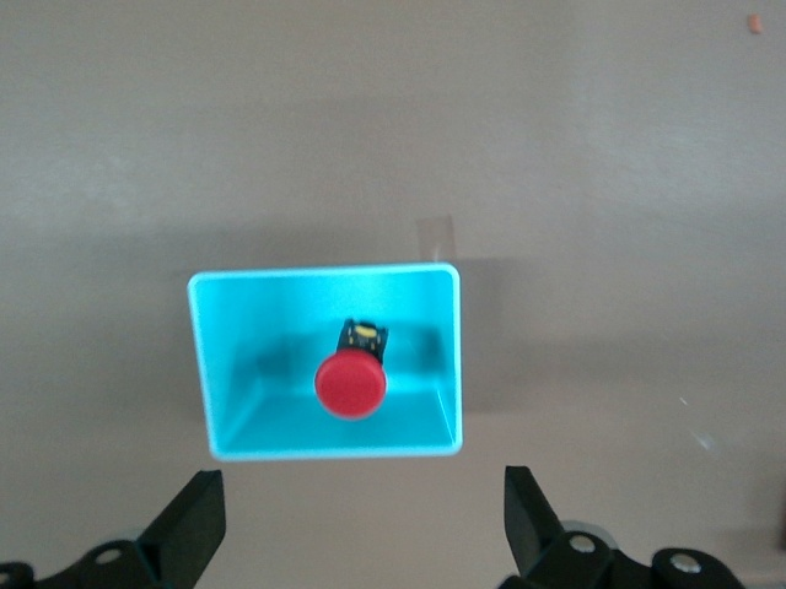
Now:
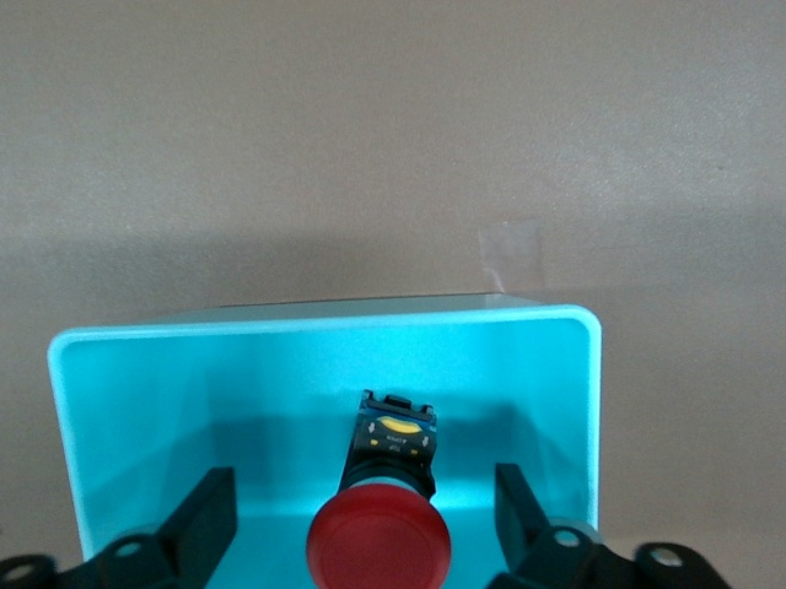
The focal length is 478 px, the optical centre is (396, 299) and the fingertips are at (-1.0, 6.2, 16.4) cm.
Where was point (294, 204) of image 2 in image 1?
[305, 205]
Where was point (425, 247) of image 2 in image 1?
[384, 232]
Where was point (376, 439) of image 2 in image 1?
[352, 338]
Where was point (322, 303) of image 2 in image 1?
[322, 264]
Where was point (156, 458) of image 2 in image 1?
[230, 352]
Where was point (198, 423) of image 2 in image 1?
[248, 337]
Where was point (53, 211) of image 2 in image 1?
[160, 208]
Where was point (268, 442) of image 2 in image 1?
[289, 350]
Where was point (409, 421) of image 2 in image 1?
[371, 329]
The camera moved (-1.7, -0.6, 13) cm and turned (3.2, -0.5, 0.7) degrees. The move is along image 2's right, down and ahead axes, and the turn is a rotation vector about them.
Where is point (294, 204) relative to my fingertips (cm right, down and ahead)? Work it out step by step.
Same point in image 1: (305, 205)
Lens distortion: small
Without the rotation = (305, 205) rotated by (-3.2, 0.5, -0.7) degrees = (309, 234)
Shift in y = 234 - 204 = 30 px
Pixels from centre = 234 - 299 = -65 px
Depth = (focal length * move down - pixels from centre * move ahead) / shift = (478 * (-0.6) - (-65) * 13) / 30 = (-286.8 - (-845)) / 30 = 558.2 / 30 = 18.6 cm
Right of the camera = (x - centre x) * depth / focal length = (294 - 396) * 18.6 / 478 = -4.0 cm
Down from the camera = (y - centre y) * depth / focal length = (204 - 299) * 18.6 / 478 = -3.7 cm
Offset = (right, down, depth) - fingertips = (-4.0, -3.7, 18.6) - (-1.0, 6.2, 16.4) = (-3.0, -9.9, 2.2) cm
Between the fingers? no
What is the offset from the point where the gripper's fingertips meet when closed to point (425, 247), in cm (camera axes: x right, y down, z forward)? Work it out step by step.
Same point in image 1: (384, 232)
Lens distortion: small
Without the rotation = (384, 232) rotated by (-3.2, 0.5, -0.7) degrees = (388, 259)
Shift in x = 388 - 425 = -37 px
Pixels from centre = 388 - 396 = -8 px
Depth = (focal length * move right - pixels from centre * move ahead) / shift = (478 * (-1.7) - (-8) * 13) / (-37) = (-812.6 - (-104)) / (-37) = -708.6 / (-37) = 19.2 cm
Right of the camera = (x - centre x) * depth / focal length = (425 - 396) * 19.2 / 478 = 1.2 cm
Down from the camera = (y - centre y) * depth / focal length = (247 - 299) * 19.2 / 478 = -2.1 cm
Offset = (right, down, depth) - fingertips = (1.2, -2.1, 19.2) - (-1.0, 6.2, 16.4) = (2.2, -8.3, 2.8) cm
Between the fingers? no
